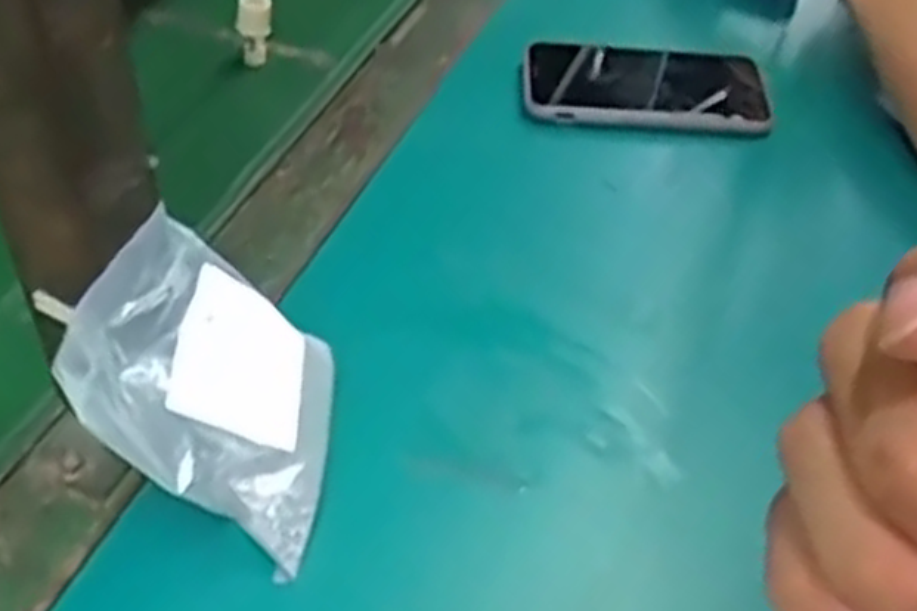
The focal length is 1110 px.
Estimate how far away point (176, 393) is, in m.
0.407
